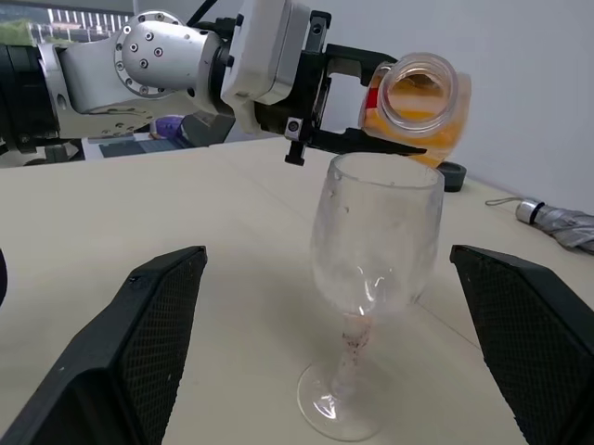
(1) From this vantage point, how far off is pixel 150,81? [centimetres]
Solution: 24.1 cm
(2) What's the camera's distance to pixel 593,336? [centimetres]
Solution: 6.0 cm
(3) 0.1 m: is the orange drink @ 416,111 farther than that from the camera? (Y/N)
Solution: Y
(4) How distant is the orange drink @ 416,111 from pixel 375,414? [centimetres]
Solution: 20.3 cm
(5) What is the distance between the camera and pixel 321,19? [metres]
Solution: 0.220 m
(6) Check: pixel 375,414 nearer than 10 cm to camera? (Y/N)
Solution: N
